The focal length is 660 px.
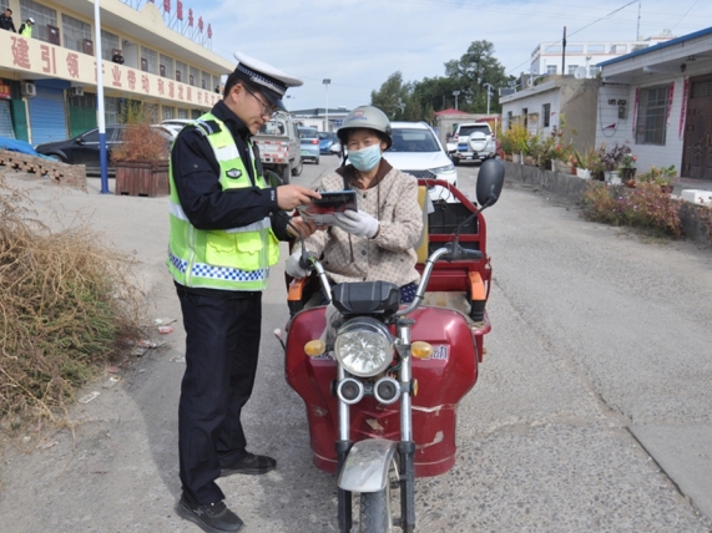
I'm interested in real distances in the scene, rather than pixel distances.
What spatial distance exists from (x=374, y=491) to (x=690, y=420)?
2522mm

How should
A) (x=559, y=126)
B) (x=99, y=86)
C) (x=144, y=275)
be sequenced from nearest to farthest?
(x=144, y=275), (x=99, y=86), (x=559, y=126)

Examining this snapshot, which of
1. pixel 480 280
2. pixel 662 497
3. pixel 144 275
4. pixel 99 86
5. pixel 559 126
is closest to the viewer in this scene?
pixel 662 497

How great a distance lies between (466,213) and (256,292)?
2155 millimetres

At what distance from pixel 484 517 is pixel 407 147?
10.1 m

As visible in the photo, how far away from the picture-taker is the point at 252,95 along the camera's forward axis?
292 centimetres

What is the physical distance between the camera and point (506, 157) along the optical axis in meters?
25.1

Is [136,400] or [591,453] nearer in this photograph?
[591,453]

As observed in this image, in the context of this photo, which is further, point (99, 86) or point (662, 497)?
point (99, 86)

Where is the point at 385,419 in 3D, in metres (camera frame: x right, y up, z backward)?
(0.13, -0.66, -2.87)

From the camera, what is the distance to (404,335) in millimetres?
2529

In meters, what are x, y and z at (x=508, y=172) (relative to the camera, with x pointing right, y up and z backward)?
(5.45, 3.37, -23.75)

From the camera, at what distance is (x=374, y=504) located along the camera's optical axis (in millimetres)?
2369

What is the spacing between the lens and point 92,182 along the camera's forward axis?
16.5 m

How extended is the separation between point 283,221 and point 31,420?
2079mm

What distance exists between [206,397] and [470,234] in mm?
2358

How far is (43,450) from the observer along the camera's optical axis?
3598 millimetres

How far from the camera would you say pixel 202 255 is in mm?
2843

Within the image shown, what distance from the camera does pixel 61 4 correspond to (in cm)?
2523

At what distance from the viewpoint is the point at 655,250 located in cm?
916

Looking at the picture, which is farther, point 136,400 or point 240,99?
point 136,400

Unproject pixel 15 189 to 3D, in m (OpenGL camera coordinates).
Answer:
(-2.34, 0.53, -4.50)

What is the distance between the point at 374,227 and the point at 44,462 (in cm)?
220
